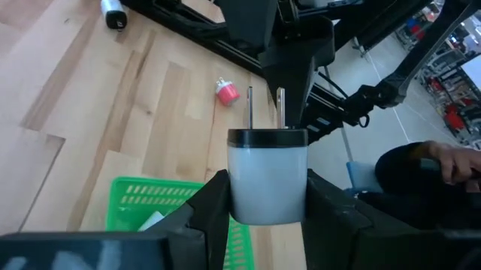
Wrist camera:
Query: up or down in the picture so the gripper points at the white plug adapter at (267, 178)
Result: up
